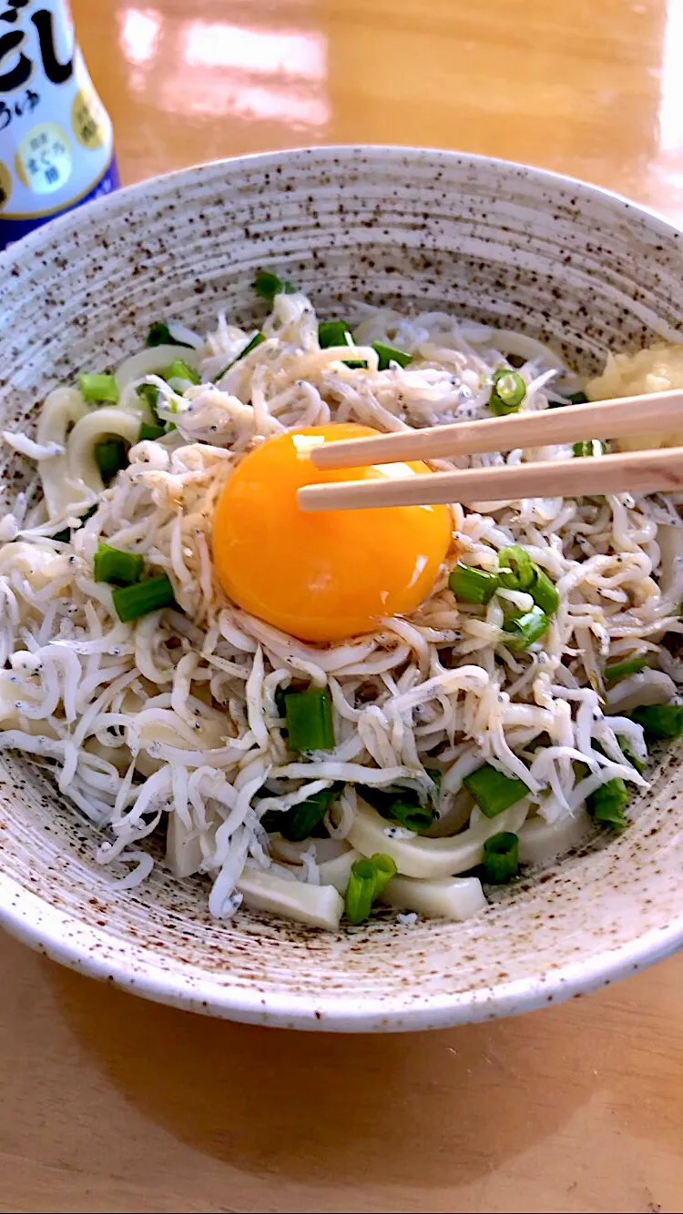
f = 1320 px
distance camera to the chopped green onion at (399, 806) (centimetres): 22
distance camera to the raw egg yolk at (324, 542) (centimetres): 22
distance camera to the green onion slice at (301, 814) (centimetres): 22
